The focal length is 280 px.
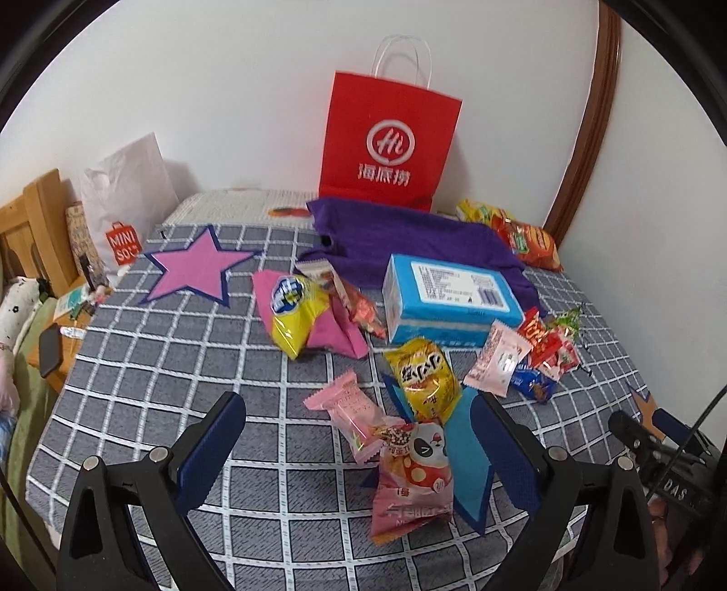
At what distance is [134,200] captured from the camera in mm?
367

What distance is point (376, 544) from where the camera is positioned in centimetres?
12.9

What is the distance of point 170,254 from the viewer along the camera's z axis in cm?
33.6

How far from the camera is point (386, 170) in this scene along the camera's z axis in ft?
1.503

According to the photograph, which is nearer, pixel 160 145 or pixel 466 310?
pixel 466 310

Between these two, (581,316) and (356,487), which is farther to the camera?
(581,316)

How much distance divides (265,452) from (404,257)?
24.7cm

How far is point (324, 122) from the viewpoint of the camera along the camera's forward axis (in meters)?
0.472

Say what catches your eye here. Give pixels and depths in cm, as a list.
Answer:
- pale pink sachet (498, 359): 26.9 cm
- red paper bag (386, 146): 42.2 cm
- flat blue paper star (473, 459): 20.9 cm
- yellow packet (425, 378): 22.7 cm
- rectangular blue cardboard box (448, 303): 27.4 cm
- pink pouch (339, 330): 24.9 cm

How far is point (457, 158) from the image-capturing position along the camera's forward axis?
0.556m

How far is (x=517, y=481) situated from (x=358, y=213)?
0.473 m

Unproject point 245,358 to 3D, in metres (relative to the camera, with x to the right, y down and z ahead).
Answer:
(-0.108, 0.041, 0.249)

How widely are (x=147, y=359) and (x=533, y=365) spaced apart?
44.3 cm

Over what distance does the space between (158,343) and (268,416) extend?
0.473 ft

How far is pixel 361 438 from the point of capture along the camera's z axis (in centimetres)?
19.0

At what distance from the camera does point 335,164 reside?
1.462ft

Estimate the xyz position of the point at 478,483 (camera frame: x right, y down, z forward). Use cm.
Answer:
(10.3, 14.5, 19.3)

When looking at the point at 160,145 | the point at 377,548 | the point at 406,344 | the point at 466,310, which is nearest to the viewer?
the point at 377,548
